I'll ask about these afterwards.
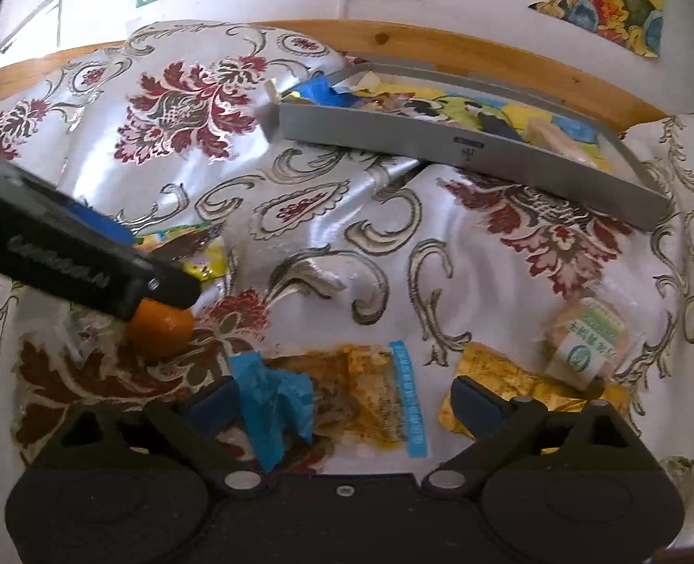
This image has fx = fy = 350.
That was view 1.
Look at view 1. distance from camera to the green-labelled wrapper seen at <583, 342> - 148 mm
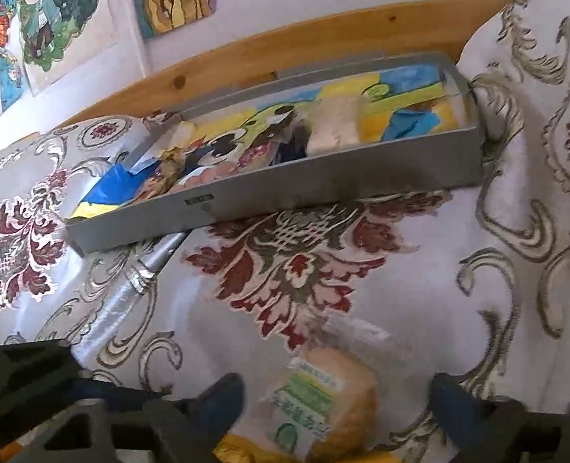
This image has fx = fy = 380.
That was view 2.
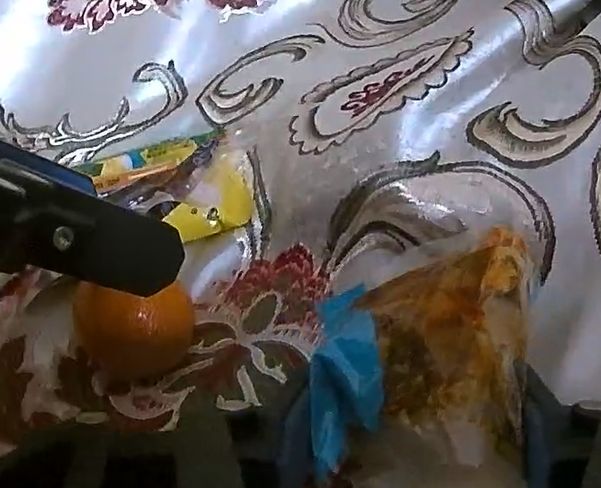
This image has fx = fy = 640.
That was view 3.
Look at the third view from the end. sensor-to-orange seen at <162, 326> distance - 158 mm
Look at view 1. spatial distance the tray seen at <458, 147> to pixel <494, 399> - 207 mm
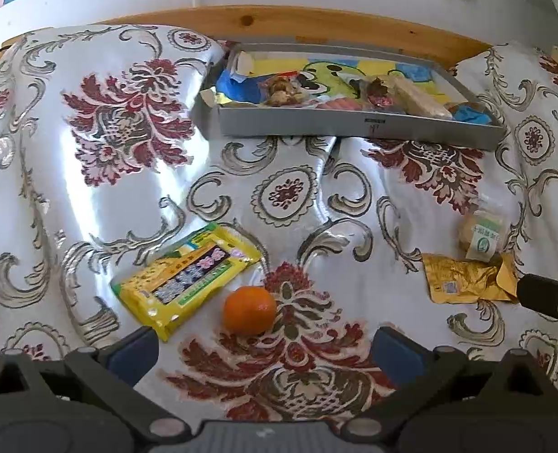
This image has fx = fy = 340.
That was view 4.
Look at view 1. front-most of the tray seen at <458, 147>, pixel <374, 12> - The tray seen at <458, 147>
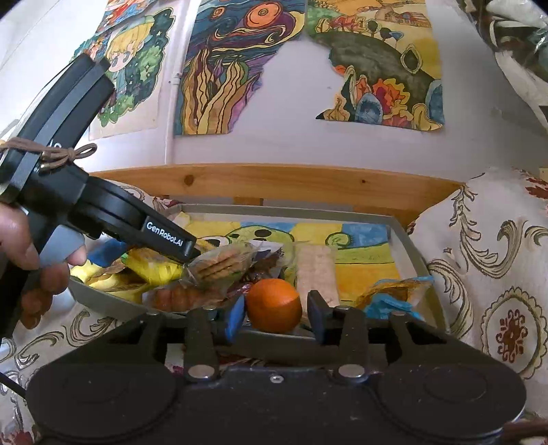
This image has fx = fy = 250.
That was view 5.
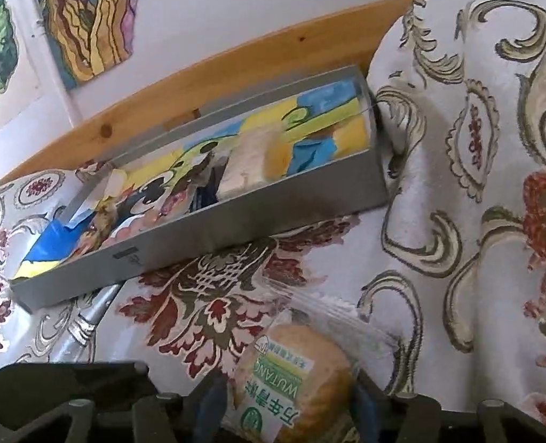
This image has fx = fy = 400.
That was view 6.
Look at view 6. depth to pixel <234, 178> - 274 mm
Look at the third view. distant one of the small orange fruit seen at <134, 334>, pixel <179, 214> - Pixel <179, 214>
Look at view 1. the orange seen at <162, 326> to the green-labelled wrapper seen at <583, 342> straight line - 216 mm
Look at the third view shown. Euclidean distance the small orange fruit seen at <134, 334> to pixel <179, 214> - 51 mm
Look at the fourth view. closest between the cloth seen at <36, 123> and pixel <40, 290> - Pixel <40, 290>
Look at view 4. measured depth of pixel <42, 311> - 199 mm
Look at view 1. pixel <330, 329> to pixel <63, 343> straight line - 149 mm
